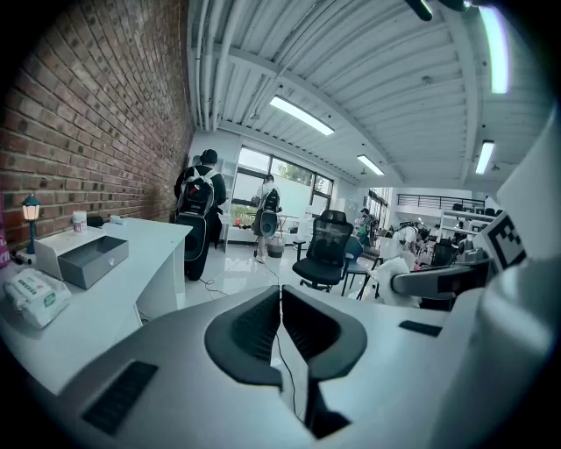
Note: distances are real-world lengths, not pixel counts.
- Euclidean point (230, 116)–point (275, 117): 1.06 m.
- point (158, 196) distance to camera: 1.39 m.
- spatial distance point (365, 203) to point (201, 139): 5.58 m.
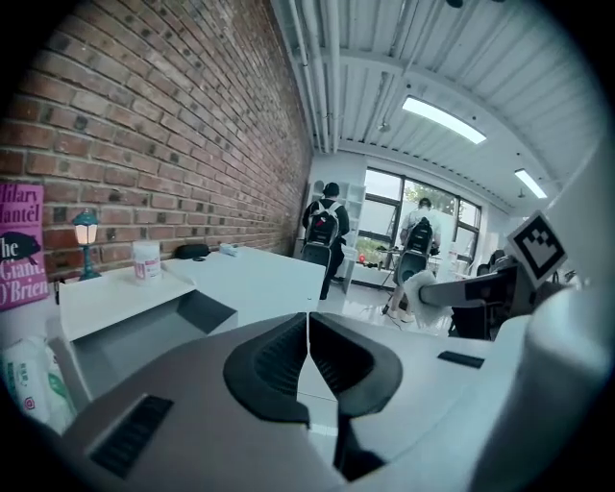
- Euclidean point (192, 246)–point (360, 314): 1.92 m.
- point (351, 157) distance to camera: 2.69 m.
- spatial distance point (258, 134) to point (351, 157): 2.46 m.
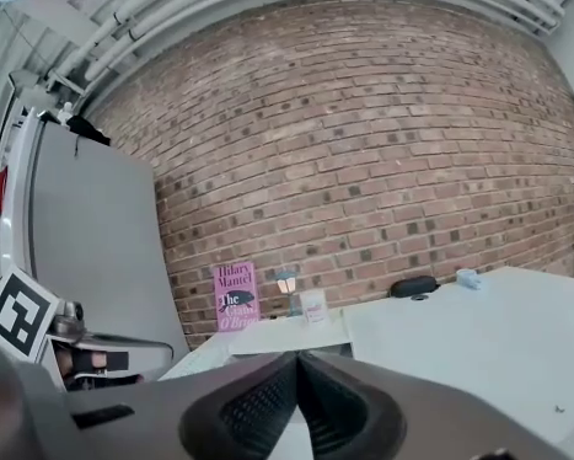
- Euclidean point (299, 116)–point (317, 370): 0.82 m.
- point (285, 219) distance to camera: 0.69 m.
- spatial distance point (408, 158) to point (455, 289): 0.50 m.
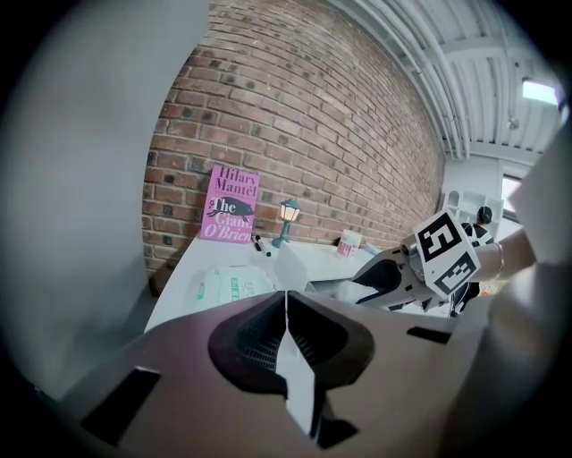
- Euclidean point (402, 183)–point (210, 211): 1.33 m.
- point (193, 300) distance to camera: 0.18 m.
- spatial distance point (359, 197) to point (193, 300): 0.84 m.
